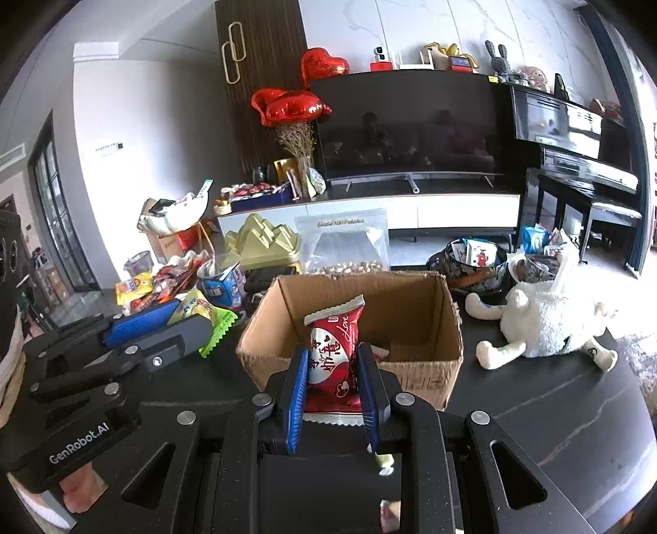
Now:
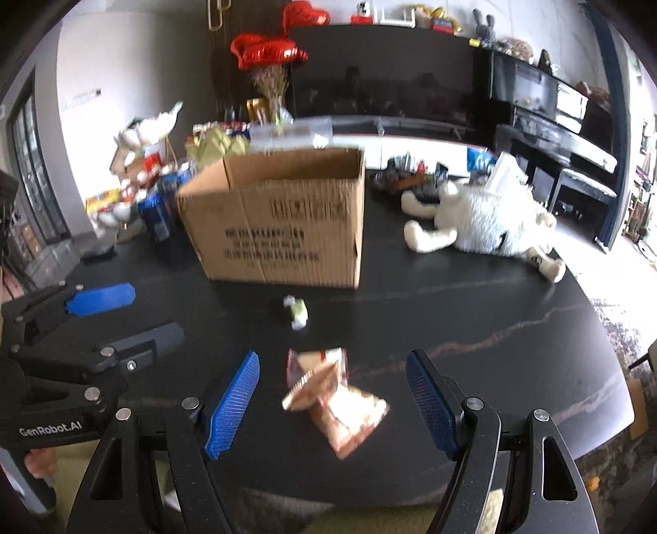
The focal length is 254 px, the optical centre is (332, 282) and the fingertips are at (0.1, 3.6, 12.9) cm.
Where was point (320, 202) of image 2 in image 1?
[420, 379]
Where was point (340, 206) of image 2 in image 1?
[440, 380]
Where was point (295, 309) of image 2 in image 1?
[382, 460]
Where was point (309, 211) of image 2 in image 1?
[406, 385]
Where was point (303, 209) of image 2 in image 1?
[400, 383]
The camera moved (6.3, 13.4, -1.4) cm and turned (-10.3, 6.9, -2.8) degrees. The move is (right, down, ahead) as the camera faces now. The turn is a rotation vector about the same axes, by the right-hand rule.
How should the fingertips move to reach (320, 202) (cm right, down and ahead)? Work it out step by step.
Same point in image 1: (420, 379)
Lens distortion: too large to triangulate
Depth ≈ 25.0 cm
Right of the camera ≈ -1.2 cm
Down from the camera ≈ -8.2 cm
From the fingertips = (right, down, depth) - fingertips = (-1.2, -8.2, 25.0) - (0.1, 3.6, 12.9) = (-1.3, -11.8, 12.1) cm
If I closed now, would that point be between the fingertips? no
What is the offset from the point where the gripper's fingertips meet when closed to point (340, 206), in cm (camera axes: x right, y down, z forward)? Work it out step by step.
Same point in image 1: (440, 380)
Lens distortion: too large to triangulate
Depth ≈ 25.0 cm
Right of the camera ≈ 0.8 cm
Down from the camera ≈ -7.8 cm
From the fingertips = (right, down, depth) - fingertips = (0.8, -7.8, 25.0) - (0.1, 3.6, 12.9) = (0.7, -11.4, 12.1) cm
If I closed now, would that point be between the fingertips? no
